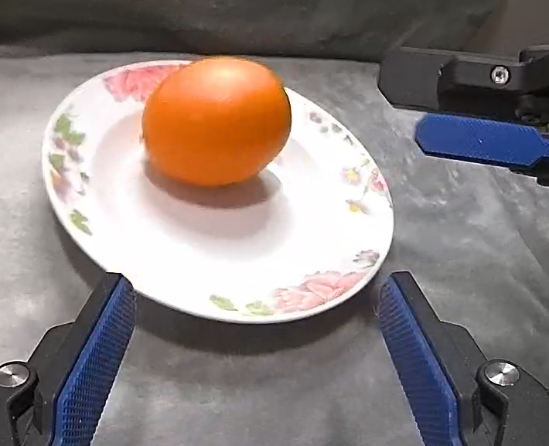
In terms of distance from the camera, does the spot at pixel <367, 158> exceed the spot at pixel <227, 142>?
yes

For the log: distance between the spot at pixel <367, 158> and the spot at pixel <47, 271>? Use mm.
185 mm

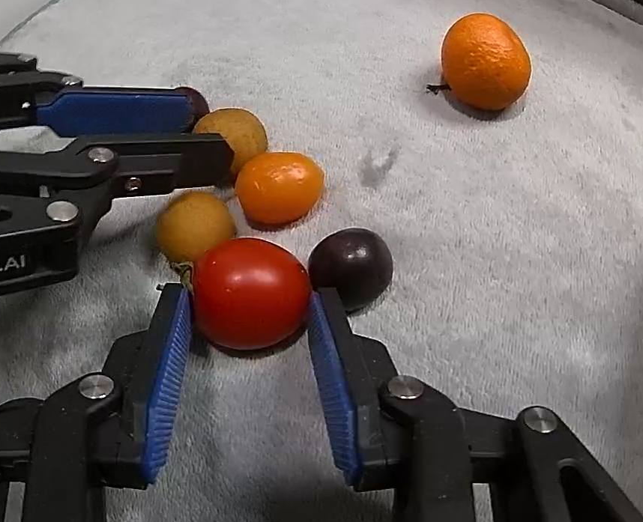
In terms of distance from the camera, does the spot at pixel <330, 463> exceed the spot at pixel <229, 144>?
no

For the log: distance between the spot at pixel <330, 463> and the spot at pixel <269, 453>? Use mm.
17 mm

